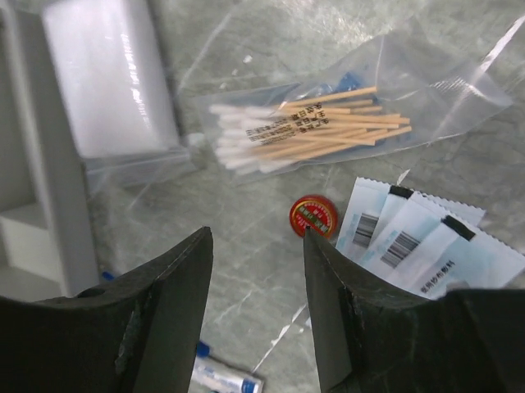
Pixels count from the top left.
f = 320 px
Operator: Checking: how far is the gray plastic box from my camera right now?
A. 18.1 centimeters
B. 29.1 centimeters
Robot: B
